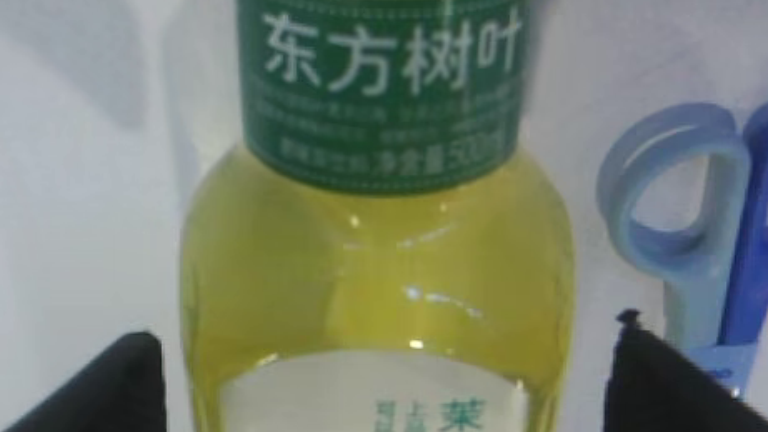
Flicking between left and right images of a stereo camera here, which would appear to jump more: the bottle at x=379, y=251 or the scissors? the bottle
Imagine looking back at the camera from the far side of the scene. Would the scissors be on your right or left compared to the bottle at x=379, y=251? left
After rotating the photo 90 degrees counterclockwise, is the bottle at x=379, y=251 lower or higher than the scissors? lower
